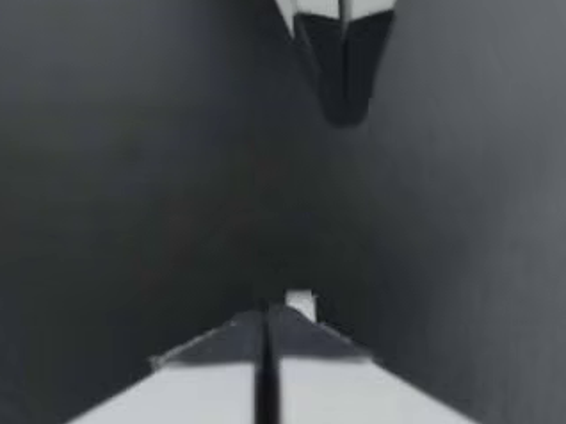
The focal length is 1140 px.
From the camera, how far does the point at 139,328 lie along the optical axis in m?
0.352

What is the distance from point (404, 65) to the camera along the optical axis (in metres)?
0.440

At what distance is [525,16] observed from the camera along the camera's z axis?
46.0 centimetres

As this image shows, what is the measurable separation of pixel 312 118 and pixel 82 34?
0.336 ft

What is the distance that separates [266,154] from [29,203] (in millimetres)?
85

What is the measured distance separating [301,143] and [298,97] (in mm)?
25

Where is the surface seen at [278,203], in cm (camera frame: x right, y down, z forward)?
(-0.2, -0.3, 38.9)

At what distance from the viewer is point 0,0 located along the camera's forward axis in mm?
469

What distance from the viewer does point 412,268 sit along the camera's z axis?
1.207 ft

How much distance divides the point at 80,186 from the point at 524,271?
0.153 m

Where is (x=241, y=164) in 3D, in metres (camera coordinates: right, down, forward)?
(-0.015, -0.017, 0.403)

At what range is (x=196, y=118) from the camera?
0.419 metres

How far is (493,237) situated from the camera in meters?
0.378

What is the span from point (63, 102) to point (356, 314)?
14.6cm

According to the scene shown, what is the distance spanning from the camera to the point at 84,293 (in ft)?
1.187

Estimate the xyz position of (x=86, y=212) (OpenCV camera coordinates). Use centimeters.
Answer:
(-6.7, 0.0, 38.6)

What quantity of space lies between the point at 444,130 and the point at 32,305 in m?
0.159

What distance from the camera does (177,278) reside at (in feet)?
1.202
